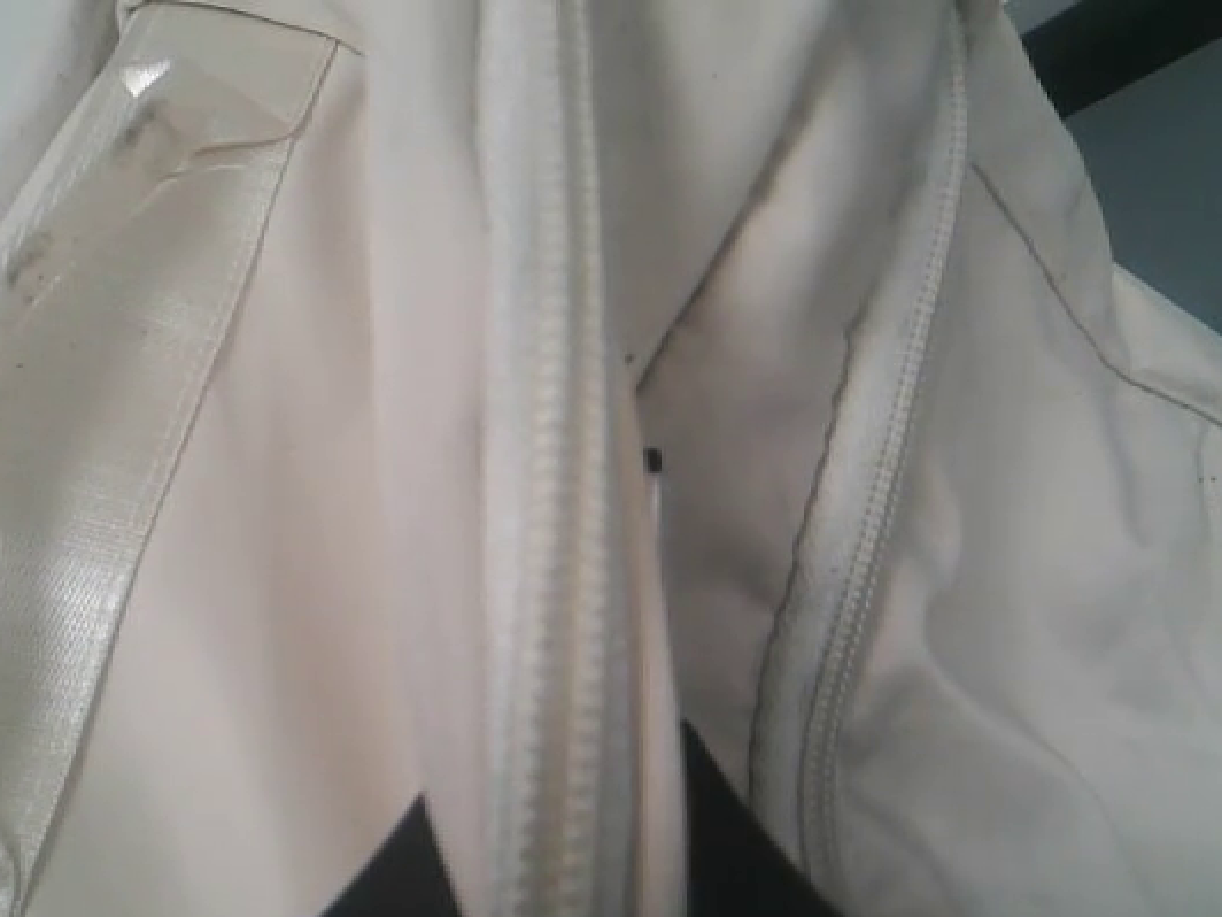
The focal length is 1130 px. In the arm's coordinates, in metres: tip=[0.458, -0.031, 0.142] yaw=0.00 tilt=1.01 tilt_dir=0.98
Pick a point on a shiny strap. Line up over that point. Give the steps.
Shiny strap: pixel (33, 578)
Spot straight below the gripper: (207, 869)
Gap right in the picture ≈ -0.029 m
Gap up in the picture ≈ 0.046 m
Picture right, in the arm's axes = (cos(yaw), sin(yaw)) = (cos(0.00), sin(0.00)) = (1.000, 0.000)
Picture up, in the arm's axes = (-sin(yaw), cos(yaw)) = (0.000, 1.000)
Move = gap right × picture right + gap up × picture up = -0.029 × (1.000, 0.000) + 0.046 × (0.000, 1.000) = (-0.029, 0.046) m
Target = tip + move = (0.458, -0.031) + (-0.029, 0.046) = (0.429, 0.015) m
Length of the move = √((-0.029)² + 0.046²) = 0.054 m
Lined up already (within 0.02 m)? 0.054 ≥ 0.02, so no
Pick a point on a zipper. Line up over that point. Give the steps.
Zipper: pixel (566, 578)
Spot straight below the gripper: (207, 869)
Gap right in the picture ≈ -0.025 m, ignoring height (the point only appears right of the landing spot because of the viewpoint)
Gap up in the picture ≈ 0.012 m
Picture right, in the arm's axes = (cos(yaw), sin(yaw)) = (cos(0.00), sin(0.00)) = (1.000, 0.000)
Picture up, in the arm's axes = (-sin(yaw), cos(yaw)) = (0.000, 1.000)
Move = gap right × picture right + gap up × picture up = -0.025 × (1.000, 0.000) + 0.012 × (0.000, 1.000) = (-0.025, 0.012) m
Target = tip + move = (0.458, -0.031) + (-0.025, 0.012) = (0.433, -0.019) m
Length of the move = √((-0.025)² + 0.012²) = 0.028 m
Lined up already (within 0.02 m)? 0.028 ≥ 0.02, so no
